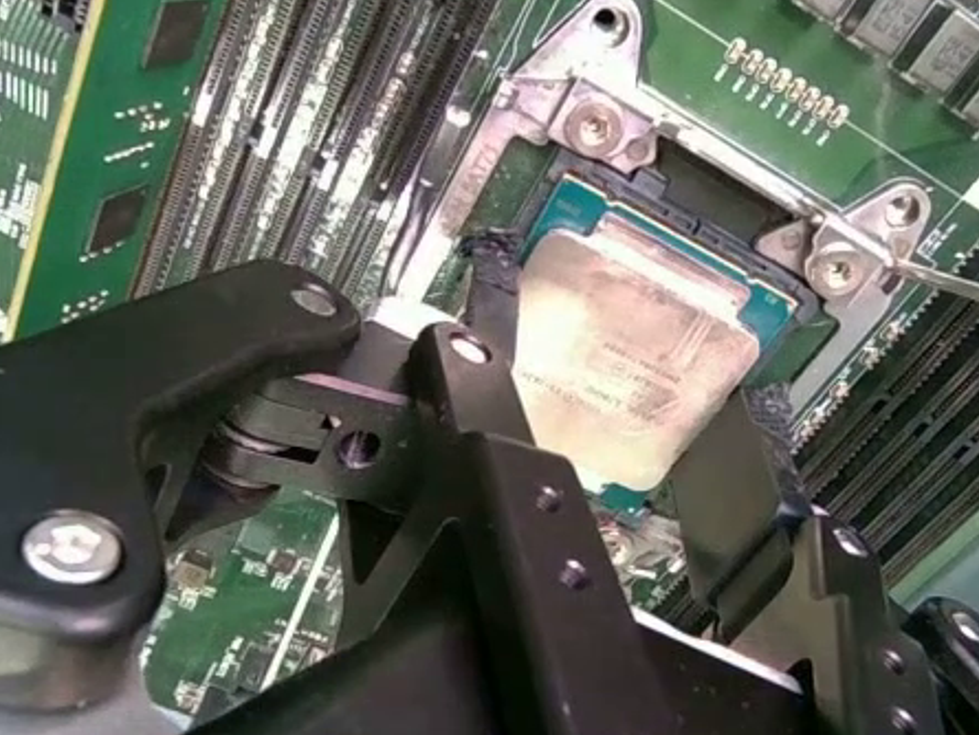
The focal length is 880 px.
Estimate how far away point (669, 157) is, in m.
0.137
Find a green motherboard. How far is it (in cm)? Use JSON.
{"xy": [115, 104], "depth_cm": 11.0}
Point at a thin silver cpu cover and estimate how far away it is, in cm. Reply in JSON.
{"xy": [632, 342], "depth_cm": 14.5}
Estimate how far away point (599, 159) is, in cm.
13.6
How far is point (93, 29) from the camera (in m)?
0.098
